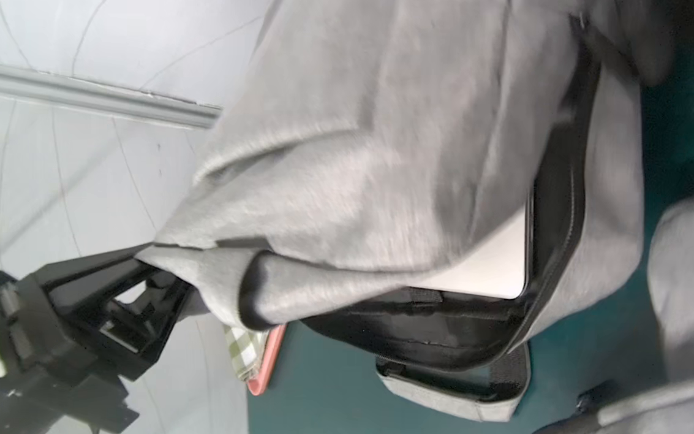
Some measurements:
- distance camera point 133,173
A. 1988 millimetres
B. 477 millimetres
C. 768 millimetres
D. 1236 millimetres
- C
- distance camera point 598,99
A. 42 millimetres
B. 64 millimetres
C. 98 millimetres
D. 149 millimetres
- D
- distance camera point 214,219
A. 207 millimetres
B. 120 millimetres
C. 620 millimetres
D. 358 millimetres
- A
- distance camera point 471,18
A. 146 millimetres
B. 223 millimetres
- A
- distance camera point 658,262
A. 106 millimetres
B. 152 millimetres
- B
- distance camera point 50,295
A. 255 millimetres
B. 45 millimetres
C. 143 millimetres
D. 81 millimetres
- A
